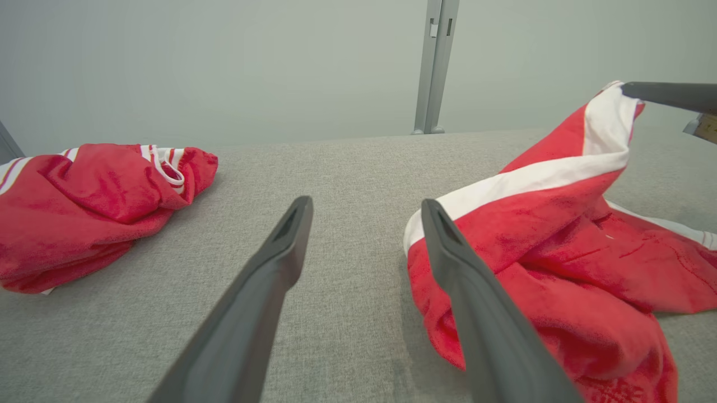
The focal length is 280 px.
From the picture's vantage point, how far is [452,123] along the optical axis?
71.5 cm

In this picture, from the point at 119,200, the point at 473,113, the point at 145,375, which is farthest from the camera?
the point at 473,113

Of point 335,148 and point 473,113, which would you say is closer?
point 335,148

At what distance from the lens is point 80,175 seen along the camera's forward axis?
0.215m

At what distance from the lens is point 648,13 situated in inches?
24.08

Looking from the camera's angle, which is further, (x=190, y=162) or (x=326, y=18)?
(x=326, y=18)

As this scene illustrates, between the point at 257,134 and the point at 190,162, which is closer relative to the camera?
the point at 190,162

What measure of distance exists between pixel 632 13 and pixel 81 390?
108.6 centimetres

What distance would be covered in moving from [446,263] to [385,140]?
0.319 meters

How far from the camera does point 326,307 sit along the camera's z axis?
0.179 m

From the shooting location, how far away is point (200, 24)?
43.8cm

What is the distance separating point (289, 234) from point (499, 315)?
6.3 centimetres

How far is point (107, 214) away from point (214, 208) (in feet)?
0.261

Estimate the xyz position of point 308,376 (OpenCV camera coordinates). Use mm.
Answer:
(-27, 101, 149)

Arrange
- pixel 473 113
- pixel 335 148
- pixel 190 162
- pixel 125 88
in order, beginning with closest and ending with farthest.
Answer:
pixel 190 162 → pixel 335 148 → pixel 125 88 → pixel 473 113

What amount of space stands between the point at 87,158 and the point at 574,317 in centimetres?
37.4

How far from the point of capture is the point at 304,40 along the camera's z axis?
502 millimetres

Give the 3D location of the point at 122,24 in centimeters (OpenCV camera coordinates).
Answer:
(-36.7, -26.6, 40.4)

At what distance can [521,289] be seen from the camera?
143 millimetres

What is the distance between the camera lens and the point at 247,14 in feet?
1.479

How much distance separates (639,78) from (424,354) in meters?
1.011

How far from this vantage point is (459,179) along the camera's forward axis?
0.972ft

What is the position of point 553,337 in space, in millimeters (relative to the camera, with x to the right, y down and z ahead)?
(99, 73, 133)
